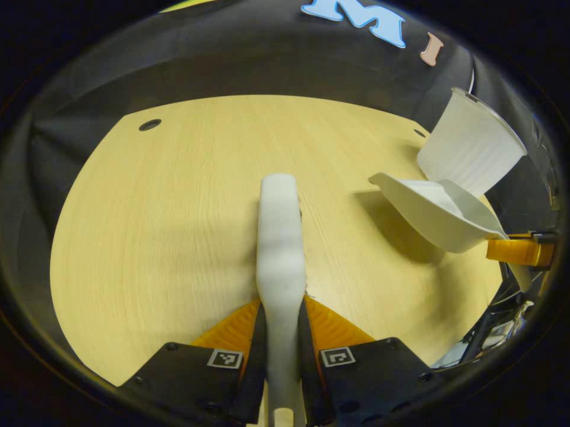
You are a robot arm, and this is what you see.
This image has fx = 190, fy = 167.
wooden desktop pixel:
(166, 225)
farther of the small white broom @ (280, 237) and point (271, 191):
point (271, 191)
